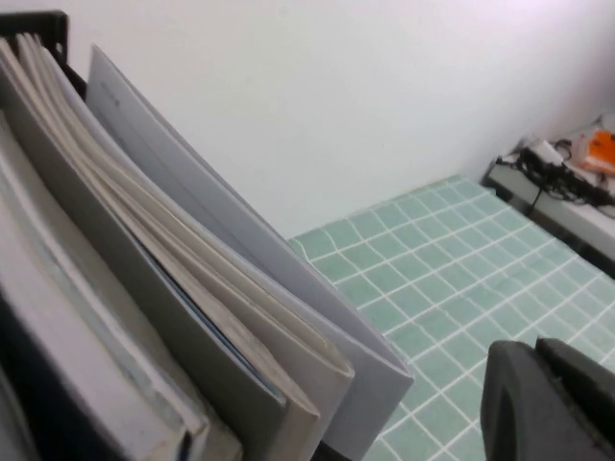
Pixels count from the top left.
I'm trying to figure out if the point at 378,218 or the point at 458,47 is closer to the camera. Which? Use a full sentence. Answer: Between the point at 378,218 and the point at 458,47, the one closer to the camera is the point at 458,47.
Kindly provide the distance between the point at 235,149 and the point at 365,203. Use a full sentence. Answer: The distance of the point at 235,149 from the point at 365,203 is about 0.310 meters.
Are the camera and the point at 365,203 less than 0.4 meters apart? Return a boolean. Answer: False
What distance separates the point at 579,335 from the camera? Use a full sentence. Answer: Relative to the camera, the point at 579,335 sits at a depth of 0.781 meters.
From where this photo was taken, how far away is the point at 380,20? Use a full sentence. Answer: Looking through the camera, the point at 380,20 is about 0.585 meters away.
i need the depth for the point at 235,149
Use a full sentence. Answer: The camera is separated from the point at 235,149 by 0.551 meters.
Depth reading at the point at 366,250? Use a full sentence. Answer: In camera coordinates, the point at 366,250 has a depth of 0.778 meters.
